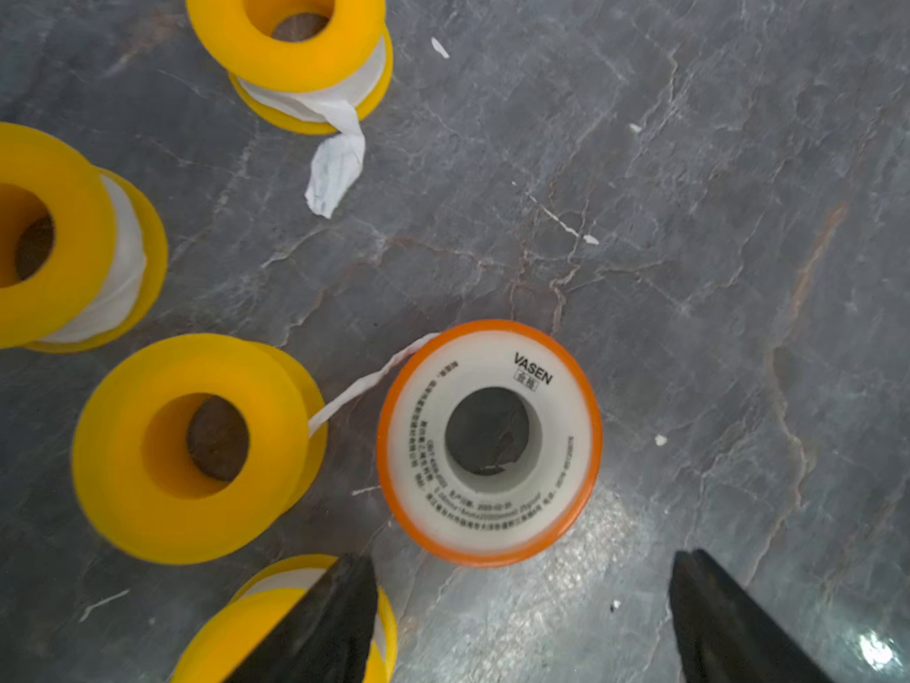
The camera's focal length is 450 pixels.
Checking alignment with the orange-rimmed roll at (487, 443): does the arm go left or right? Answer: left
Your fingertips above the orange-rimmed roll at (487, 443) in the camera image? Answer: no
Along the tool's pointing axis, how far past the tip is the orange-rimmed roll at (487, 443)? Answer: 6.4 cm
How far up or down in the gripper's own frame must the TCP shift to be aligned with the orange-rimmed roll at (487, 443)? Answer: 2.4 cm down
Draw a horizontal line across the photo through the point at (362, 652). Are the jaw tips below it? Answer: no
